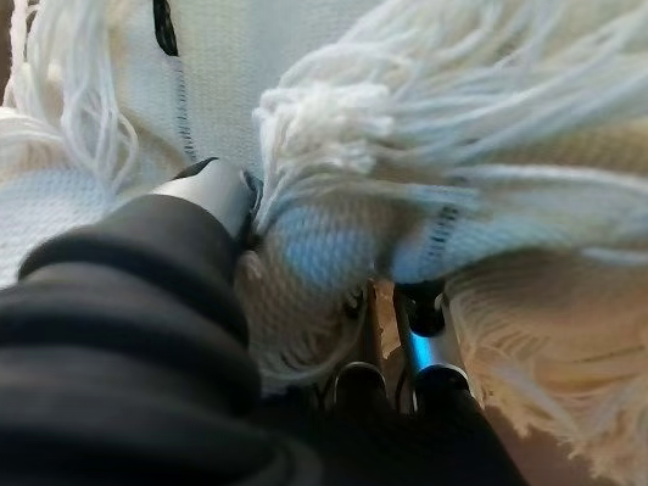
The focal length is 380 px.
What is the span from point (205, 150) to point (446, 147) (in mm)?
61

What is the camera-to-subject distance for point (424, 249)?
8.5cm

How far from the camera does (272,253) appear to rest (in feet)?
0.28

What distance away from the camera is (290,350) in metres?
0.10

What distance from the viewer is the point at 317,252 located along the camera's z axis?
0.276 feet

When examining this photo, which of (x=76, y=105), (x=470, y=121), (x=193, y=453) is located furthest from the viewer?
(x=76, y=105)

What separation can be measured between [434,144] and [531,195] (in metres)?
0.02

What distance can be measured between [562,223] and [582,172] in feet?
0.03

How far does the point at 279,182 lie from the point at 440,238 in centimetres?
3.7

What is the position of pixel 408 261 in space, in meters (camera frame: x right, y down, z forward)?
(0.019, 0.004, 0.087)

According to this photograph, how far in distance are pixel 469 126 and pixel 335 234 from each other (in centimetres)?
3.4

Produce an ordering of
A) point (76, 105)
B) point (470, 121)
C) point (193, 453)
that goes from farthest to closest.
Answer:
point (76, 105)
point (470, 121)
point (193, 453)

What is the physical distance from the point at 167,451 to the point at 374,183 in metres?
0.06

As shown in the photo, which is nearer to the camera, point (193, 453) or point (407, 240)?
point (193, 453)

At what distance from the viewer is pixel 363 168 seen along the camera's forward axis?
0.08 meters

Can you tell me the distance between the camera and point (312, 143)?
7.5 cm

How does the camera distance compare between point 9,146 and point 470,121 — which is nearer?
point 470,121

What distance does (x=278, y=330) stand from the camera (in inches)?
3.61

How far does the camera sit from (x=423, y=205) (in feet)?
0.26

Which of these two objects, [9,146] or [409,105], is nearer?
[409,105]

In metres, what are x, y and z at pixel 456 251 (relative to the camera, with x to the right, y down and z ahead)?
(0.028, 0.002, 0.084)

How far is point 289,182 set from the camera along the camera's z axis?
0.08 metres

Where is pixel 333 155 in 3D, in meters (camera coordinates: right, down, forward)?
(0.002, -0.018, 0.075)
